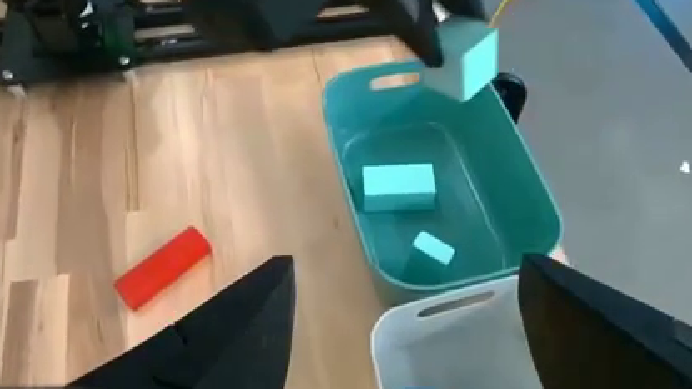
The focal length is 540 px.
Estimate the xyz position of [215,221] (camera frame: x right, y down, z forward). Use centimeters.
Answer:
(-11.1, 2.2, 46.5)

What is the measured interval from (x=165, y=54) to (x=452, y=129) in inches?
11.73

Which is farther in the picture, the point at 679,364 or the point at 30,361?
the point at 30,361

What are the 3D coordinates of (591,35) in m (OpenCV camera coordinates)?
(0.878, -0.568, 1.888)

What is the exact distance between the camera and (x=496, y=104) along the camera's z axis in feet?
1.462

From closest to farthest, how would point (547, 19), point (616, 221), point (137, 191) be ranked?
point (137, 191), point (616, 221), point (547, 19)

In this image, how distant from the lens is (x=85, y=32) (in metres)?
0.520

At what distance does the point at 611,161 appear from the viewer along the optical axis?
5.248ft

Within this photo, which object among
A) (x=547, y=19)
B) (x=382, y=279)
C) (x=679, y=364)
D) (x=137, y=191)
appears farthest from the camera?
(x=547, y=19)

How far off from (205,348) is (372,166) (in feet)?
1.419

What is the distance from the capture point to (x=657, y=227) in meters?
1.483

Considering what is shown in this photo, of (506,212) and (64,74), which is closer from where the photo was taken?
(506,212)

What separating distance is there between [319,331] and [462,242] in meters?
0.142

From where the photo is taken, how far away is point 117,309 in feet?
1.382

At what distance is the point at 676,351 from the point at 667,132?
1.892 metres

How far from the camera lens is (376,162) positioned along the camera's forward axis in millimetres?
500

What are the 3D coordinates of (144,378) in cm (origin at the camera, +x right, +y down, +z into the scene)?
(-2.3, 2.1, 6.2)

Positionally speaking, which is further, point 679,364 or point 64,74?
point 64,74

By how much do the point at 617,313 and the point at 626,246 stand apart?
1.559m

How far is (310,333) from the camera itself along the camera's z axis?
41.9 cm

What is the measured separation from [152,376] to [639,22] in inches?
89.57

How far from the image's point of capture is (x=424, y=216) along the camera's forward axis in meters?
0.473

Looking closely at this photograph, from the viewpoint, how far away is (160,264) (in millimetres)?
430
